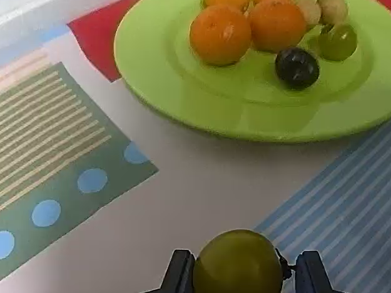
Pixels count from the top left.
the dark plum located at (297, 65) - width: 2.6 cm.
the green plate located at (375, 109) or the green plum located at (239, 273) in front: The green plum.
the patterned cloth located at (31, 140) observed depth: 20.9 cm.
